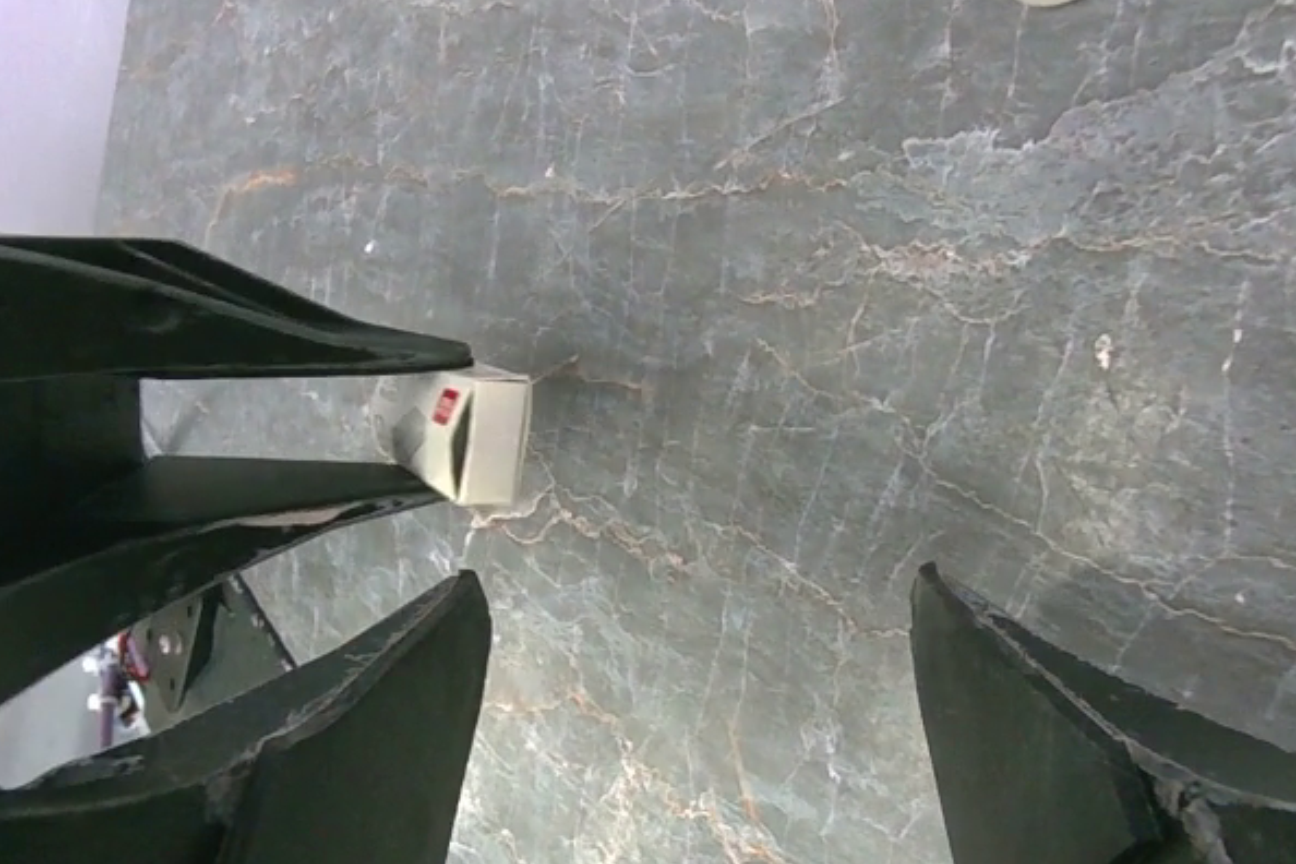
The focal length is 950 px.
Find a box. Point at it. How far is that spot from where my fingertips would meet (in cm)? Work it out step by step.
Where the fingertips would meet: at (696, 594), depth ≈ 15.0 cm
Box: at (463, 409), depth ≈ 21.7 cm
Ahead = object depth - fingertip depth = 21.7 - 15.0 = 6.7 cm
Right of the fingertips ≈ -5.4 cm
Down from the fingertips ≈ -3.5 cm
Distance = sqrt(ahead^2 + right^2 + down^2) = sqrt(6.7^2 + (-5.4)^2 + (-3.5)^2) = 9.3 cm
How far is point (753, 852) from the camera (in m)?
0.207
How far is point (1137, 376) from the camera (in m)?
0.155
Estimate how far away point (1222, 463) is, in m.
0.146
